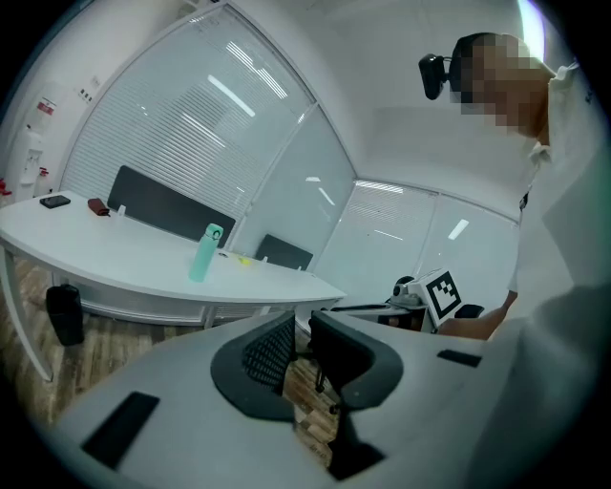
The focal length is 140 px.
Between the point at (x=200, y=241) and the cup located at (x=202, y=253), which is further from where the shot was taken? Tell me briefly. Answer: It would be the point at (x=200, y=241).
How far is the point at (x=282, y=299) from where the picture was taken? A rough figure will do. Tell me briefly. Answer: The point at (x=282, y=299) sits about 75 centimetres away.
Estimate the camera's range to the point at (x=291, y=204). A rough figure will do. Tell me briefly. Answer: Approximately 135 centimetres.
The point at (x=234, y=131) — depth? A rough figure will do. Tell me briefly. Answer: I'd estimate 76 centimetres.
